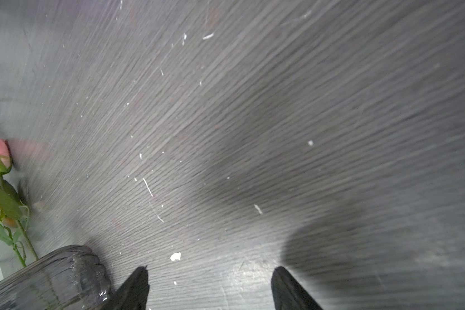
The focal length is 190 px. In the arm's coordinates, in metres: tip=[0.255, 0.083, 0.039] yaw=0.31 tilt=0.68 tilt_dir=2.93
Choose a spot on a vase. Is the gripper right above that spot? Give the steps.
Vase: at (42, 283)
Going straight down, the gripper lands at: (236, 248)
Error right in the image ≈ -0.175 m
Error up in the image ≈ -0.062 m
Image right, in the arm's axes = (cos(yaw), sin(yaw)) = (cos(0.31), sin(0.31)) = (0.952, 0.305)
Image up, in the arm's axes = (-sin(yaw), cos(yaw)) = (-0.305, 0.952)
Move = error right × image right + error up × image up = -0.175 × (0.952, 0.305) + (-0.062) × (-0.305, 0.952) = (-0.148, -0.112) m
Target = tip + move = (0.255, 0.083) + (-0.148, -0.112) = (0.107, -0.029) m
Length of the move = √((-0.148)² + (-0.112)²) = 0.186 m
Lined up (within 0.02 m)? 0.186 ≥ 0.02, so no
